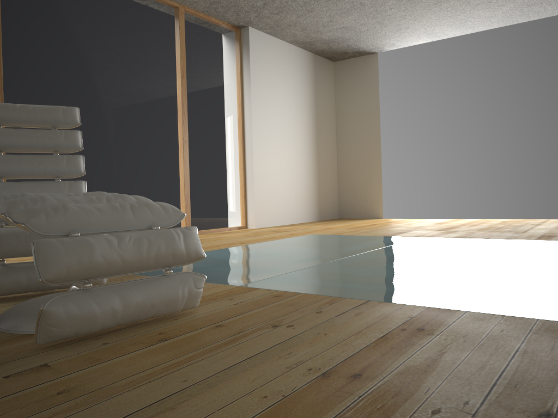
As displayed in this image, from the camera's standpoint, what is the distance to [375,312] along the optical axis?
5.28 feet

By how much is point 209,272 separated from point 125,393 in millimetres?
1567

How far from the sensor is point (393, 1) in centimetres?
522

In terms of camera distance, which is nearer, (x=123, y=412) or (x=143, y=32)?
(x=123, y=412)

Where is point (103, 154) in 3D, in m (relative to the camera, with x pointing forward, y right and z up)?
(4.32, -1.57, 0.36)

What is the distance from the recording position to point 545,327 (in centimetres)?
137

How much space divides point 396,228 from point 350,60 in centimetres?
325

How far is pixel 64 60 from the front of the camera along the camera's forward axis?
13.3 feet

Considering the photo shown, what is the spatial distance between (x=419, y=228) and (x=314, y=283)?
3.15 metres

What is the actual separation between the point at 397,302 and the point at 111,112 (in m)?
3.49

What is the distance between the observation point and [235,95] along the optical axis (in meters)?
5.83

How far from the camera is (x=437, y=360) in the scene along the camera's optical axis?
1.14 meters

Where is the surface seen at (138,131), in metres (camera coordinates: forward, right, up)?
(4.64, -1.35, 0.60)

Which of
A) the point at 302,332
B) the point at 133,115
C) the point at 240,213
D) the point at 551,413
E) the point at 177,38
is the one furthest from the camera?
the point at 240,213

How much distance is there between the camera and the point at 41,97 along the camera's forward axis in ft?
12.7

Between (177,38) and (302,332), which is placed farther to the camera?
(177,38)

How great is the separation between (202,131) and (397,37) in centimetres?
300

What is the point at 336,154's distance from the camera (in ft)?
24.7

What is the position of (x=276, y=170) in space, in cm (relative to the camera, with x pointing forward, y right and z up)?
(622, -3, 32)

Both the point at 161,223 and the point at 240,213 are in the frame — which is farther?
the point at 240,213

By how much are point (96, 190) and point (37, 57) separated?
1169 millimetres

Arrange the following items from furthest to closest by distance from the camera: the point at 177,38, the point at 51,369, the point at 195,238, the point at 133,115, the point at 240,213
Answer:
the point at 240,213
the point at 177,38
the point at 133,115
the point at 195,238
the point at 51,369

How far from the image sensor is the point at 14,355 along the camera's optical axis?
4.18ft
